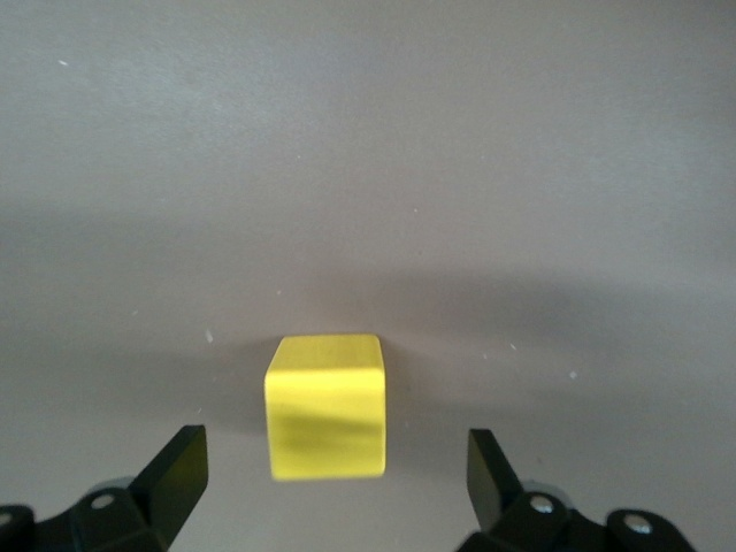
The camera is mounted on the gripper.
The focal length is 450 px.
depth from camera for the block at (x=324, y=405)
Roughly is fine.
Estimated at 182 millimeters.
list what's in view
yellow block, two gripper fingers, grey surface
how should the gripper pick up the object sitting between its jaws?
Center the jaws on its left and right sides, then close gently until both make contact.
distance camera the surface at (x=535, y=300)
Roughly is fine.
The depth is 224 millimeters.
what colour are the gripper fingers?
The gripper fingers are black.
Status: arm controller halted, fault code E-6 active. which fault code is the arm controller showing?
The arm controller is showing fault code E-6.
